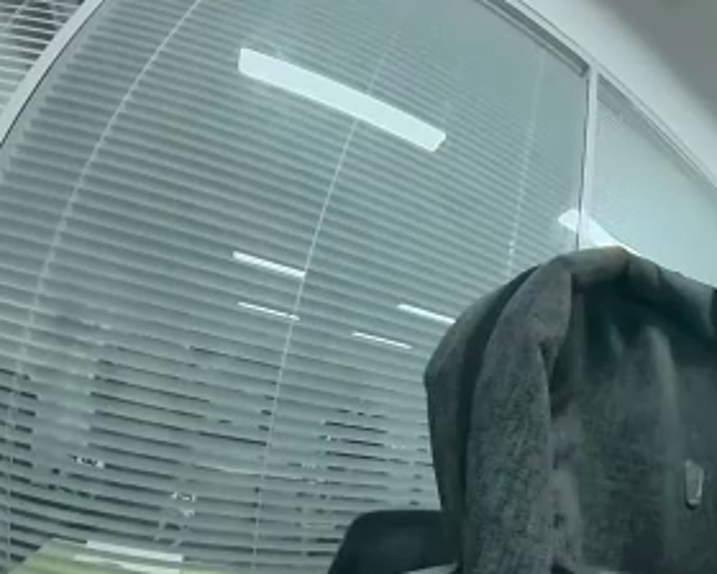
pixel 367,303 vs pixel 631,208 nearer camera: pixel 367,303
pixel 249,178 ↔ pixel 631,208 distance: 37.5 in
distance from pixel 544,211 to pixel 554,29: 25.2 in
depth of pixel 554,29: 39.1 in
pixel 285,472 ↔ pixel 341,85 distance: 27.0 in
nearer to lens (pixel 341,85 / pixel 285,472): pixel 285,472
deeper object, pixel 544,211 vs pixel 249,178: pixel 544,211
